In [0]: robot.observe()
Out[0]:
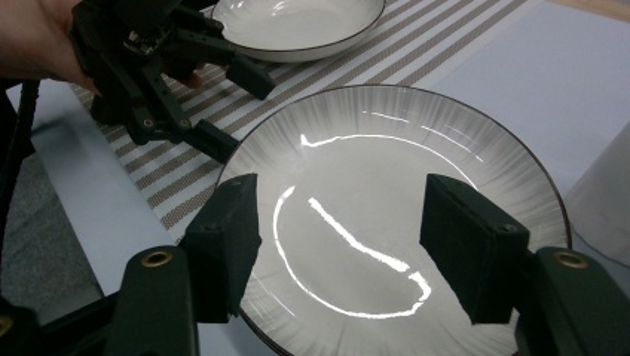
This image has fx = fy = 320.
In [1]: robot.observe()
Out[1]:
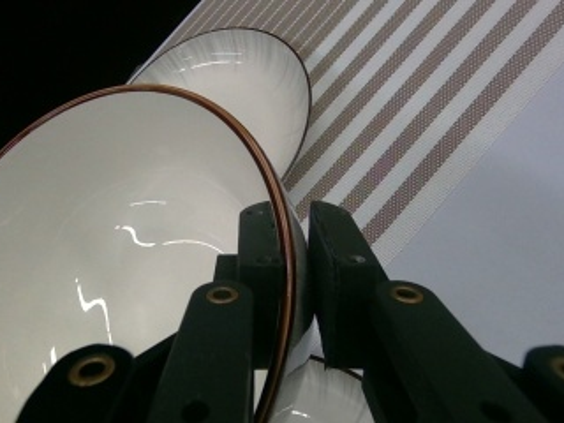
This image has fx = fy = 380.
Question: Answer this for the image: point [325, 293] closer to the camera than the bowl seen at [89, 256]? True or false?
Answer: true

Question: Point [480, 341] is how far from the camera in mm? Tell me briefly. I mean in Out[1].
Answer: The camera is separated from point [480, 341] by 200 millimetres.

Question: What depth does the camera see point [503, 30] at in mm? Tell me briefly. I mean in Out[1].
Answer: The camera sees point [503, 30] at a depth of 256 millimetres.

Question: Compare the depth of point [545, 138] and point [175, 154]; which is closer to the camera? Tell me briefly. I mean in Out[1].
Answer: Looking at point [545, 138] and point [175, 154], what sits nearer the lens is point [175, 154].

